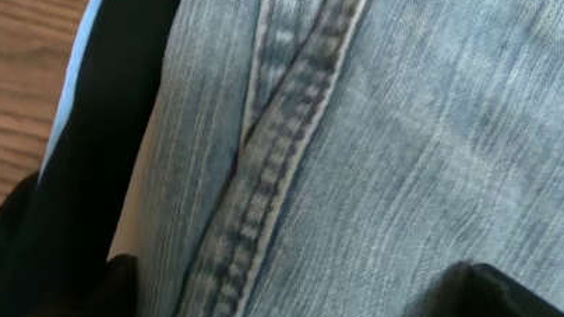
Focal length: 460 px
- Lateral offset direction of the denim shorts @ (487, 77) relative to the TCP: left or right?
- Right.
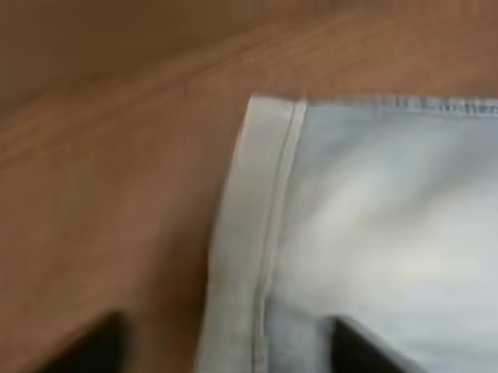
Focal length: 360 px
- Lateral offset direction of the cuff @ (246, 222) relative to the TCP: left or right?
- Right.
